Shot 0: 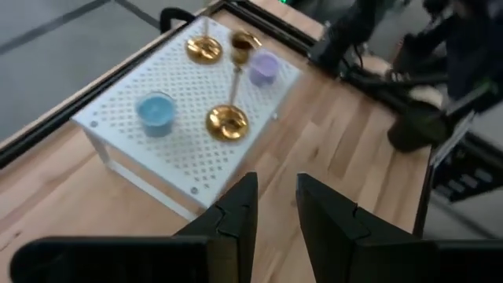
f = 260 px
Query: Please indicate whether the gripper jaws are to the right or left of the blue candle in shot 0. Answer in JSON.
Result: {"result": "right"}
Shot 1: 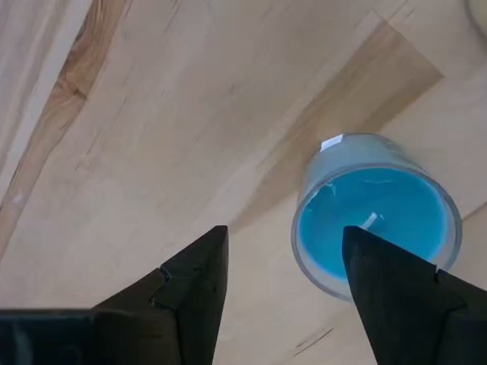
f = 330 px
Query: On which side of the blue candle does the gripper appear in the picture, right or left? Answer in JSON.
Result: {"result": "left"}
